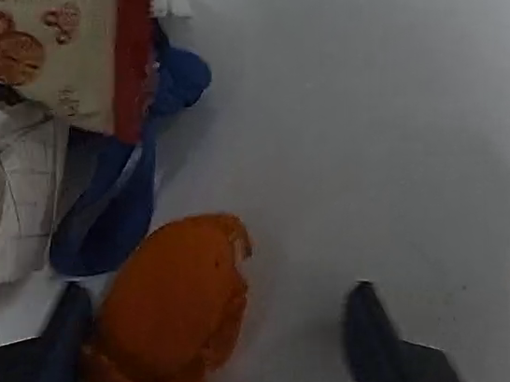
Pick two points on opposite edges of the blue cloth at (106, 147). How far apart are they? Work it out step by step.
Physical span ≈ 2.1 cm
Edge pixels: (73, 134), (154, 167)
Apparent span = √((154 − 73)² + (167 − 134)²) = 87 px
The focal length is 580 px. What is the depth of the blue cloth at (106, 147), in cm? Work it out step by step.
Distance = focal length × physical span / apparent span = 580 × 2.1 / 87 = 14.0 cm
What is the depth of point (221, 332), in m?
0.114
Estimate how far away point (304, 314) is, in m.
0.127
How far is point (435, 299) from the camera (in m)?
0.127
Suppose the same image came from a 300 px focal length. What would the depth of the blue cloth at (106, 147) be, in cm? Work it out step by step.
Distance = focal length × physical span / apparent span = 300 × 2.1 / 87 = 7.2 cm
